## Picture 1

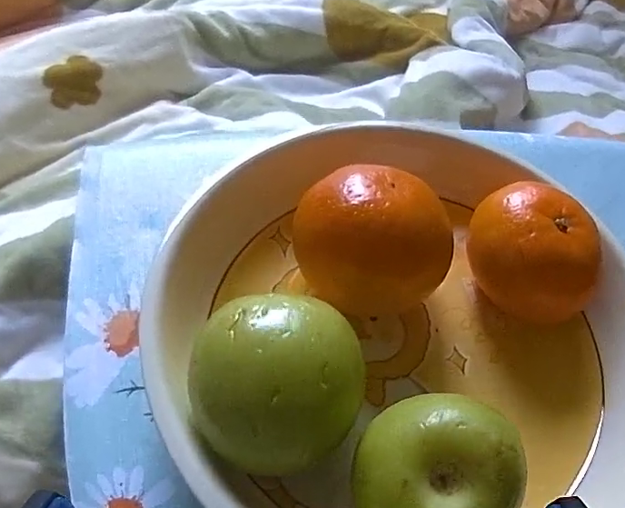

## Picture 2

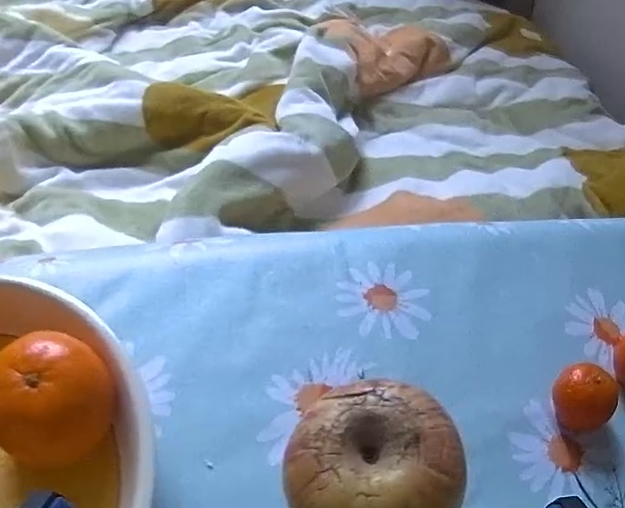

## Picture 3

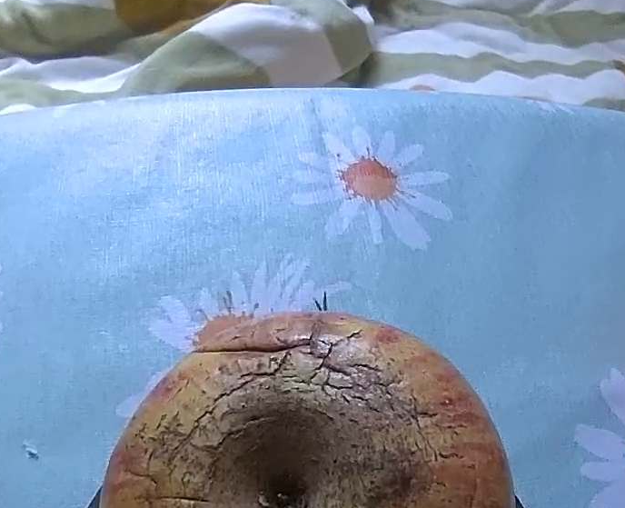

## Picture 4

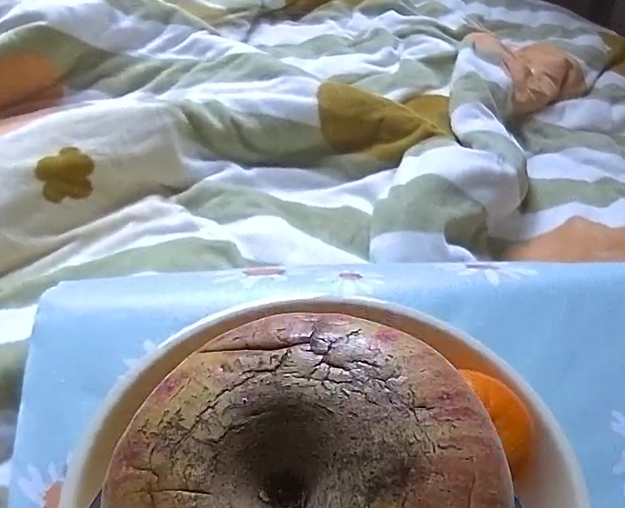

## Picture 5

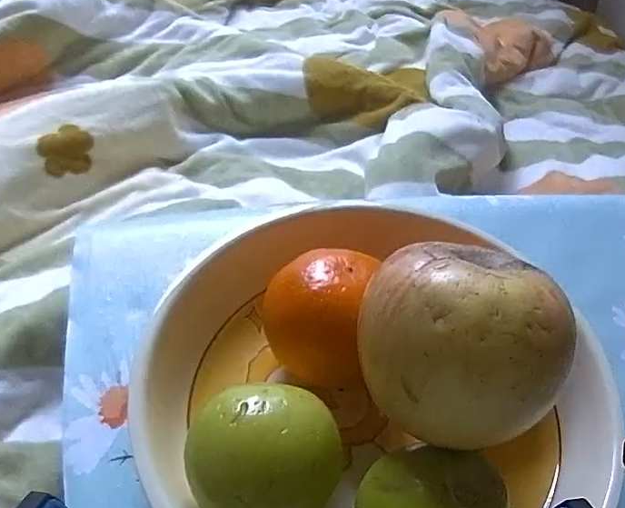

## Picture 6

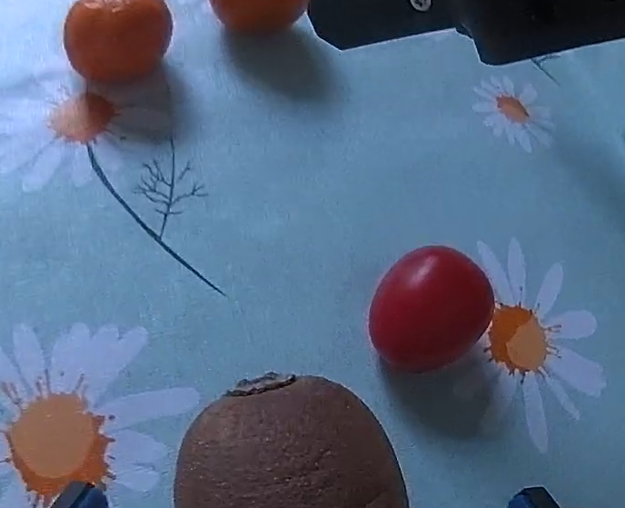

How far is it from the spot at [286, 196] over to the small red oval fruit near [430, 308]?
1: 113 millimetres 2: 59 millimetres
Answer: 2: 59 millimetres
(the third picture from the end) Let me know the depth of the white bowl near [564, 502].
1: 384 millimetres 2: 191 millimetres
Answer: 2: 191 millimetres
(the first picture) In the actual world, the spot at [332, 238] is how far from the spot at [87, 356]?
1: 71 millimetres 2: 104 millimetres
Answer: 2: 104 millimetres
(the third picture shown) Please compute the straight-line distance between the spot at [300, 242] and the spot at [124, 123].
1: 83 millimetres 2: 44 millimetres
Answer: 1: 83 millimetres
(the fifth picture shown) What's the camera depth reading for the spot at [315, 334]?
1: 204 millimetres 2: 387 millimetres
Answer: 1: 204 millimetres
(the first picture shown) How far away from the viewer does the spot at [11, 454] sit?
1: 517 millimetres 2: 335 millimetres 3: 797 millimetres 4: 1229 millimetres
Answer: 2: 335 millimetres
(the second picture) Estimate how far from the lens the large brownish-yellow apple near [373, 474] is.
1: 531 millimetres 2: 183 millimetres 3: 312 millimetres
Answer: 2: 183 millimetres
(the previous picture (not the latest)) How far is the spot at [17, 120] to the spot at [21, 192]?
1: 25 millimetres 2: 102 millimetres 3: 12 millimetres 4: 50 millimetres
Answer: 2: 102 millimetres
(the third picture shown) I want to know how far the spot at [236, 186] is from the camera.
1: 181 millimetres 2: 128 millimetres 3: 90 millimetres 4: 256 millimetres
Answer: 1: 181 millimetres
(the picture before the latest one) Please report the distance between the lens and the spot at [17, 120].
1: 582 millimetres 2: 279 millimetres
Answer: 1: 582 millimetres
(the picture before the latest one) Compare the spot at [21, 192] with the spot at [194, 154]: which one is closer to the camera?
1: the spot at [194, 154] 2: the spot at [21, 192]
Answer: 2: the spot at [21, 192]
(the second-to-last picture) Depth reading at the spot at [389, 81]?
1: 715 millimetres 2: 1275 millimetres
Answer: 1: 715 millimetres
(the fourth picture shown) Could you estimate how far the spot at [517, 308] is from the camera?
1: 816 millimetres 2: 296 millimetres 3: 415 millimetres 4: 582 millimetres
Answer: 2: 296 millimetres
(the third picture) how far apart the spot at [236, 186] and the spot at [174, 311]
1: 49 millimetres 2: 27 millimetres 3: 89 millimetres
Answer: 1: 49 millimetres
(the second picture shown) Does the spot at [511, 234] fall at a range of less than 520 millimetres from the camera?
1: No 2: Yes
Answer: 2: Yes
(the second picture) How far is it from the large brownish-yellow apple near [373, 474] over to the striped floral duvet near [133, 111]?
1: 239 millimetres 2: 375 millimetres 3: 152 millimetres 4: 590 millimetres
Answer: 4: 590 millimetres
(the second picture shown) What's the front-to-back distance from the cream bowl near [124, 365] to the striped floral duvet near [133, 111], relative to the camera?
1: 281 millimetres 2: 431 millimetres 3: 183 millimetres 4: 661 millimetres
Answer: 2: 431 millimetres
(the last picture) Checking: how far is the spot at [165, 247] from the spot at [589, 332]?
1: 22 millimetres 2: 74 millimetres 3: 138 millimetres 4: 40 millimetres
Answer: 3: 138 millimetres
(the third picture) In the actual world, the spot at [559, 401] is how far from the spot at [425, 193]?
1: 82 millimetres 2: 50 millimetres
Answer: 1: 82 millimetres
